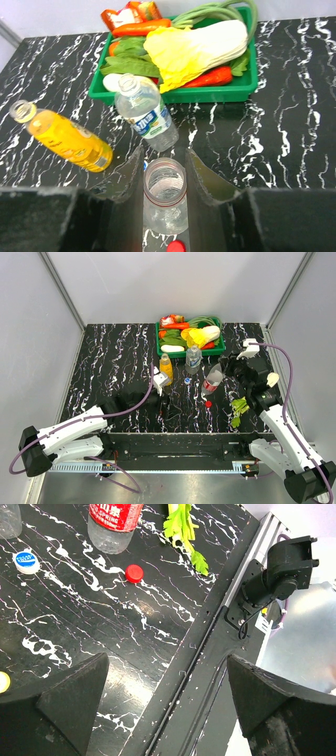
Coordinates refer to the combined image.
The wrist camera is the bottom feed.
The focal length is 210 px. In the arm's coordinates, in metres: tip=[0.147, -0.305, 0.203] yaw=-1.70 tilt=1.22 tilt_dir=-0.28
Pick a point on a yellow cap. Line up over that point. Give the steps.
Yellow cap: pixel (2, 681)
Where the gripper would land: (121, 680)
Error right in the picture ≈ -0.149 m
Error up in the picture ≈ -0.009 m
Picture right, in the arm's axes = (cos(yaw), sin(yaw)) = (cos(-1.70), sin(-1.70)) = (-0.129, -0.992)
Picture up, in the arm's axes = (-sin(yaw), cos(yaw)) = (0.992, -0.129)
Move = error right · picture right + error up · picture up = -0.149 · (-0.129, -0.992) + (-0.009) · (0.992, -0.129) = (0.010, 0.149) m
Target = tip + move = (0.147, -0.305) + (0.010, 0.149) = (0.157, -0.156) m
Length of the move = √(0.010² + 0.149²) = 0.149 m
Already lined up (within 0.02 m)? 0.149 ≥ 0.02, so no
